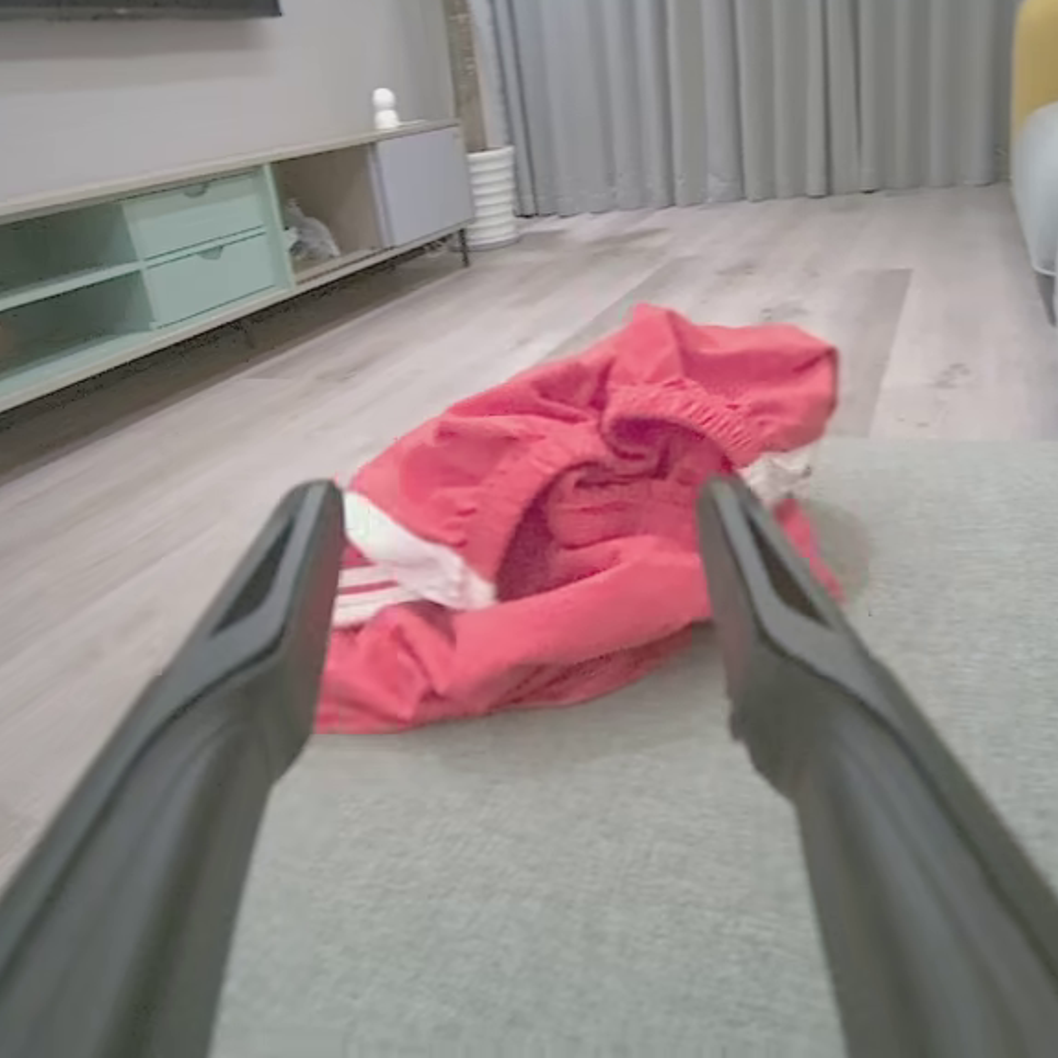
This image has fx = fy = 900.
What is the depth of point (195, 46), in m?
2.443
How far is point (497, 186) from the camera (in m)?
3.360
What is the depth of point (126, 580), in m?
1.279
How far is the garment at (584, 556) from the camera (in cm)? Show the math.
Actual span ≈ 12.2 cm
Endpoints: (496, 389), (646, 671)
Span in pixels = √((646 - 496)² + (671 - 389)²) = 319 px
Depth = focal length × actual span / span in pixels = 900 × 12.2 / 319 = 34.4 cm
